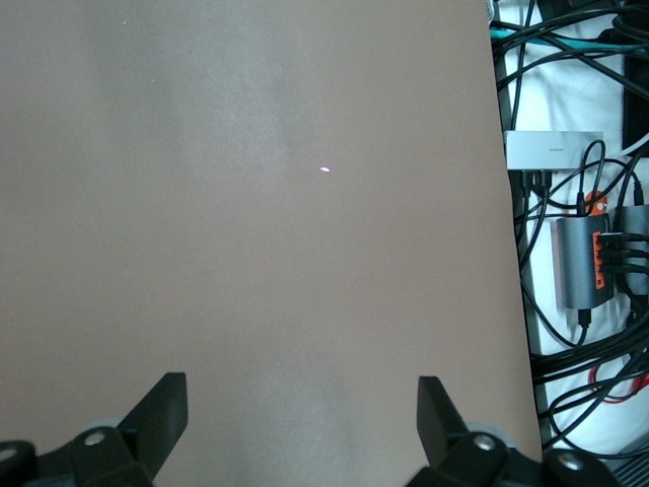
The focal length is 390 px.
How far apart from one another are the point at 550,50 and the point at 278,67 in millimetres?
283

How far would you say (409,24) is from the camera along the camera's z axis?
1.211 feet

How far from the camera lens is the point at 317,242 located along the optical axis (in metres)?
0.36

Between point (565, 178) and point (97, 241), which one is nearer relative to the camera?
point (97, 241)

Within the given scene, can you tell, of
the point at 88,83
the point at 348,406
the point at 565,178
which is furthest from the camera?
the point at 565,178

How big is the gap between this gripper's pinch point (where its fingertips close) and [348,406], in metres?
0.23

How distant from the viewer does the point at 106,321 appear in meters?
0.33

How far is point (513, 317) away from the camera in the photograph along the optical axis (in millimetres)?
400

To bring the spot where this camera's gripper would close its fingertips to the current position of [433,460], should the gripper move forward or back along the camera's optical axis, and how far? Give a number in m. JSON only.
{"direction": "back", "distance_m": 0.075}

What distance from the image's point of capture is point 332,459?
374mm

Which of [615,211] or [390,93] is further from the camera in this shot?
[615,211]

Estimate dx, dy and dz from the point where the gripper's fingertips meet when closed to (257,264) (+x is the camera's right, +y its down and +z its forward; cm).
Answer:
(-5.3, -4.7, 19.0)

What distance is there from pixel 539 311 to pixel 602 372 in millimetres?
104

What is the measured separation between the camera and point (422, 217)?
37.9cm

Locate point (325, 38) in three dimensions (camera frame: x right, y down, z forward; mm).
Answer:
(-2, -191, 356)

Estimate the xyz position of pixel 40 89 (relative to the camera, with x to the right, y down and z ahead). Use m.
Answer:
(-0.235, -0.129, 0.318)

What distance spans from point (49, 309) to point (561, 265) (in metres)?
0.49

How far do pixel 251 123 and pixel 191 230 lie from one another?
0.358 feet

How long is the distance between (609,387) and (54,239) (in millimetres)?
545

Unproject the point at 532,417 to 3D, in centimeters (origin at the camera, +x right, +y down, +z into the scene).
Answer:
(21.6, 17.8, 41.0)

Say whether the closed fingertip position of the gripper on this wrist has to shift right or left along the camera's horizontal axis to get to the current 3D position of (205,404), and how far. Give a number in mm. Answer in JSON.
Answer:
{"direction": "left", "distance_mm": 99}

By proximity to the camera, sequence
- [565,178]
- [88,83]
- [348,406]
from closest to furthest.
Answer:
[88,83] < [348,406] < [565,178]

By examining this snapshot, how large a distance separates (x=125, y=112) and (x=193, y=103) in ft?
0.18

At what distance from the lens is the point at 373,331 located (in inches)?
14.79

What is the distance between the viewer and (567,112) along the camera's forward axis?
416 millimetres

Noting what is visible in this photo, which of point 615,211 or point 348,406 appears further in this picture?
point 615,211

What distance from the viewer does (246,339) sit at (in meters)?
0.35
